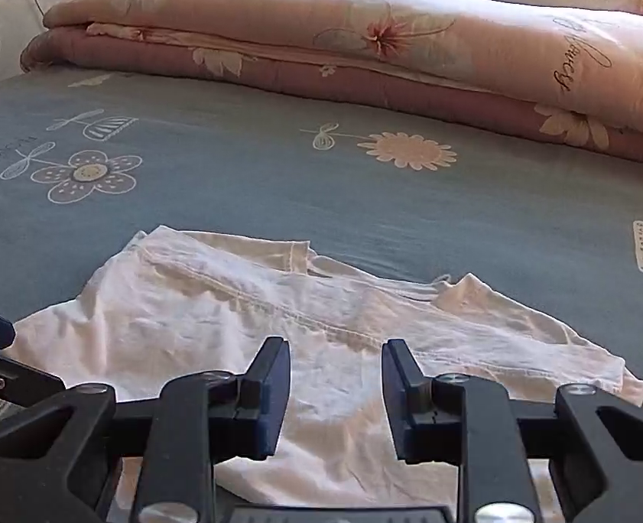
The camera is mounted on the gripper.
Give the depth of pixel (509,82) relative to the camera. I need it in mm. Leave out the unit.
880

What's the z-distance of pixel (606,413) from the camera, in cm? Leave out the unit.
8.5

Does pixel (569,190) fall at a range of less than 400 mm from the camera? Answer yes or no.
No.

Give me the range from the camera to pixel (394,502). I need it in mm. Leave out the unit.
331

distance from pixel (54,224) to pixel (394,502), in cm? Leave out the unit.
49.9

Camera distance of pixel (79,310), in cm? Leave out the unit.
47.4

